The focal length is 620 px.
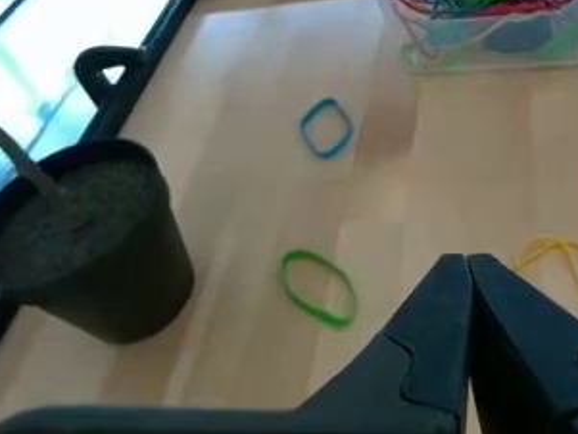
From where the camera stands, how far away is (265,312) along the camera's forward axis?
430 mm

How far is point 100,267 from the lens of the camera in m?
0.375

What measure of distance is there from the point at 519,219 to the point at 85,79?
1.573ft

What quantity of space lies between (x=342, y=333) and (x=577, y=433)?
351 millimetres

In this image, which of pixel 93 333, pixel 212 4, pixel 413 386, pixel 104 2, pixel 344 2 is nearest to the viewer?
pixel 413 386

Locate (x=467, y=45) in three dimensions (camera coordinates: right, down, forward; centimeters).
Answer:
(15.2, -14.7, 50.7)

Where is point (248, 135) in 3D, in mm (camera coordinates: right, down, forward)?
(-34, -73, 562)

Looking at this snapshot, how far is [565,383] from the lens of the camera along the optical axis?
0.060 m

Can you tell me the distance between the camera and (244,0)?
2.385 ft

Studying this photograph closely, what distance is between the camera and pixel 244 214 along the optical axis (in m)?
0.497

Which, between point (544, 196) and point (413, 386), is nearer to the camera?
point (413, 386)

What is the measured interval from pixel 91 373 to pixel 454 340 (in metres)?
0.410

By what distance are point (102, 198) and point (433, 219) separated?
22.1cm

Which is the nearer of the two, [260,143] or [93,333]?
[93,333]

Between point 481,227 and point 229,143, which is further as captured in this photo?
point 229,143

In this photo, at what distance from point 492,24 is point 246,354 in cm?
32.1

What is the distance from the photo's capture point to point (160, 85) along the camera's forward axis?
25.88 inches

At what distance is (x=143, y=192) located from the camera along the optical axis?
412 millimetres

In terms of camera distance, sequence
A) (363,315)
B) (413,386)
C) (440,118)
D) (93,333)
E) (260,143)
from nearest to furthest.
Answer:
(413,386) → (363,315) → (93,333) → (440,118) → (260,143)

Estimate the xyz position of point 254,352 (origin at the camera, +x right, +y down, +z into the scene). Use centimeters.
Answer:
(-2.0, 8.6, 41.3)

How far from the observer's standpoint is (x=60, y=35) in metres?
2.892

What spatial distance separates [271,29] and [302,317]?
36.6 centimetres

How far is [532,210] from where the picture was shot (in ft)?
1.347
